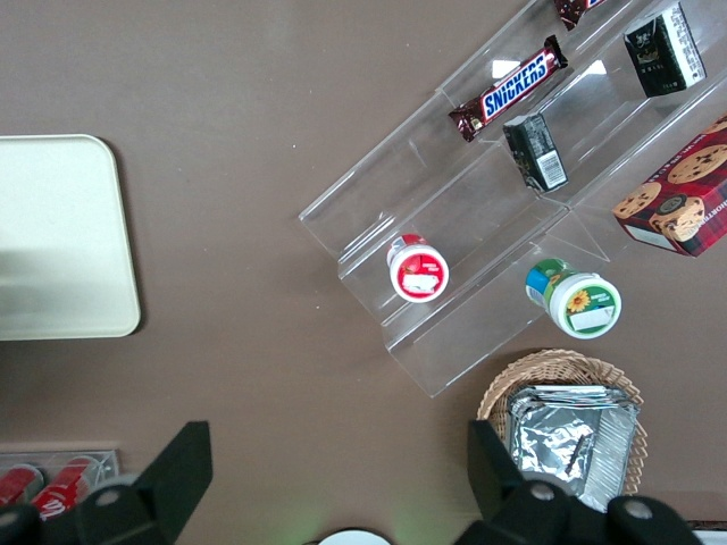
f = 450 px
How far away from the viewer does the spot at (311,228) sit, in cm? 57.4cm.
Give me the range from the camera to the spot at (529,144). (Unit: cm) 41.6cm.
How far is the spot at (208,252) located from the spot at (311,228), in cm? 13.8cm.
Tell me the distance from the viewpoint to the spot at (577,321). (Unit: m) 0.357m.
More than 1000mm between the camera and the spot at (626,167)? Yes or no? No.
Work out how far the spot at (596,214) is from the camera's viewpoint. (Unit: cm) 55.0cm.
